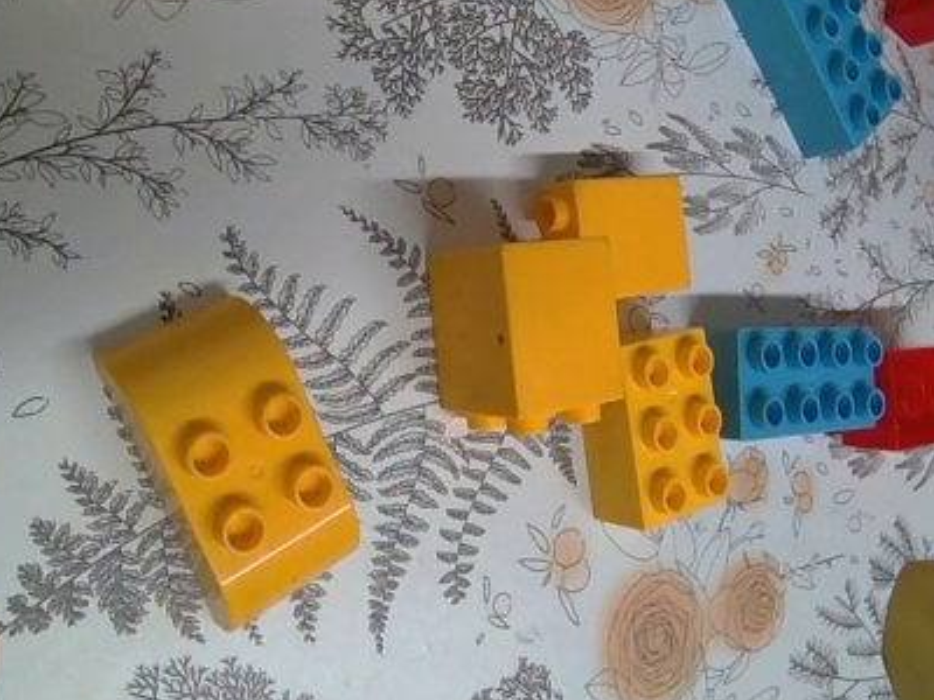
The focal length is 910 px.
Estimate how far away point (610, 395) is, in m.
0.210
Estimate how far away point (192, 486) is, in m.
0.171
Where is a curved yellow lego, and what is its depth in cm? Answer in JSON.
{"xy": [232, 453], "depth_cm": 17.2}
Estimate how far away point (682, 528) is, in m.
0.263
